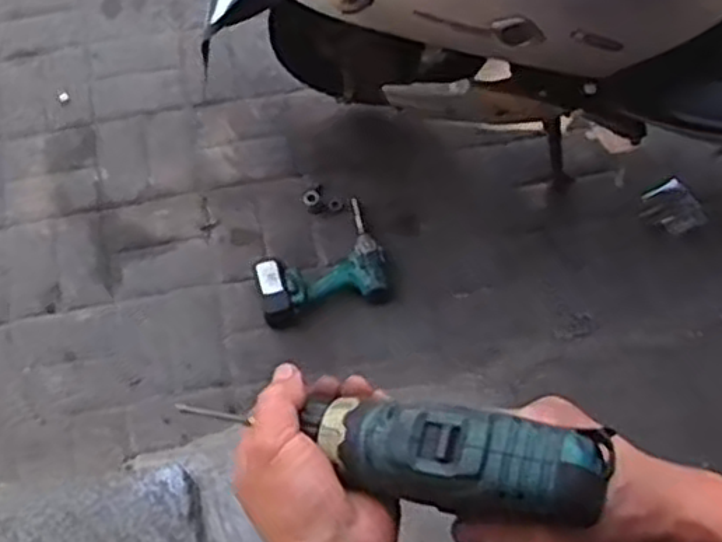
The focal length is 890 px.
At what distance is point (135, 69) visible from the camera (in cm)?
179.6

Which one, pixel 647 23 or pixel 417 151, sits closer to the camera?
pixel 647 23

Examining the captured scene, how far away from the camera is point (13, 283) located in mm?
1616

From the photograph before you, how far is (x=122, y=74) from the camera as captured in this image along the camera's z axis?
1786 mm

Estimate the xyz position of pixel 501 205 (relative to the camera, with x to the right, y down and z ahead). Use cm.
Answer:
(26.5, -12.5, 172.3)

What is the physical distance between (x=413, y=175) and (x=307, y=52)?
1.014ft

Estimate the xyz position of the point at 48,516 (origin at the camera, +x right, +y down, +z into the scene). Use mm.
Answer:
(-493, 387, 1381)

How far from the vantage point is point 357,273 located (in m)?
1.593

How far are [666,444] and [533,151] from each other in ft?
1.843

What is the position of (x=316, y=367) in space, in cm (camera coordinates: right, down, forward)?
(-7.8, 16.9, 156.6)

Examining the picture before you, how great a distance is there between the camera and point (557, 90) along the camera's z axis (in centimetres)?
142.8

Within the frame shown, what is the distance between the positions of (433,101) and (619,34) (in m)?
0.341

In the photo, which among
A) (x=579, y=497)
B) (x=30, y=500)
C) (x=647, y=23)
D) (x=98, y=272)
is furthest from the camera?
(x=98, y=272)

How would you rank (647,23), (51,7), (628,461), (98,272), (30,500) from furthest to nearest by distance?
1. (51,7)
2. (98,272)
3. (30,500)
4. (647,23)
5. (628,461)

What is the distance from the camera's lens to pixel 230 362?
1589 millimetres

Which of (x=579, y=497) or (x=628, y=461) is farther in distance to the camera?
(x=628, y=461)

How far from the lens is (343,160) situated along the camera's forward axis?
169.7 cm

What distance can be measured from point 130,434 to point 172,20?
87.2cm

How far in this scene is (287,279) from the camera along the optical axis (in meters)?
1.569

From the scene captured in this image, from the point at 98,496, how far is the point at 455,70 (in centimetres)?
88.8

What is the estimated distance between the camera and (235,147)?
1714mm

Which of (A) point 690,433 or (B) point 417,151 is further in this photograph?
(B) point 417,151

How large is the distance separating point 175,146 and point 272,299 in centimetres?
40.1
